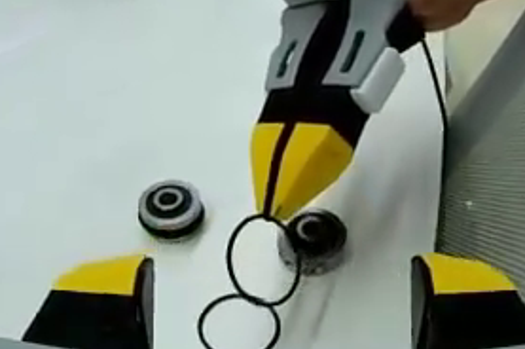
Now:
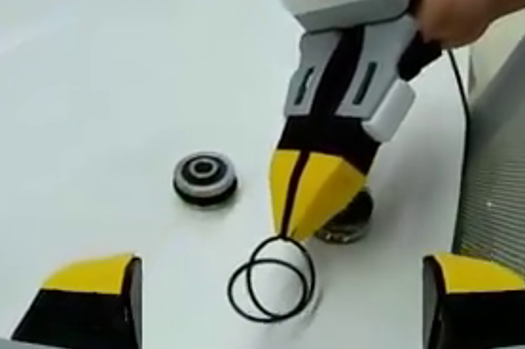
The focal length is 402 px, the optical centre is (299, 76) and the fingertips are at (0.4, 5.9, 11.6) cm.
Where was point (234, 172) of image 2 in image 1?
[200, 201]
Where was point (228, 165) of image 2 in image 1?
[193, 195]
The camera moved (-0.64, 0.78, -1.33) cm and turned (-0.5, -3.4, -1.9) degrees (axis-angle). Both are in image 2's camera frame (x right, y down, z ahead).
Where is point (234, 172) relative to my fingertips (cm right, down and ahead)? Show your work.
Match in image 1: (200, 201)
Lens distortion: too large to triangulate
Estimated depth ≈ 26.5 cm
Right of the camera ≈ -4.4 cm
Down from the camera ≈ 6.5 cm
Offset = (right, down, depth) − fingertips = (-4.4, 6.5, 26.5) − (0.4, 5.9, 11.6) = (-4.8, 0.6, 14.9) cm
Between the fingers? no
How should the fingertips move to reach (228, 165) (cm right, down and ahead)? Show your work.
Match in image 1: (193, 195)
Lens distortion: too large to triangulate
Estimated depth ≈ 26.7 cm
Right of the camera ≈ -4.9 cm
Down from the camera ≈ 6.1 cm
Offset = (right, down, depth) − fingertips = (-4.9, 6.1, 26.7) − (0.4, 5.9, 11.6) = (-5.3, 0.2, 15.1) cm
Between the fingers? no
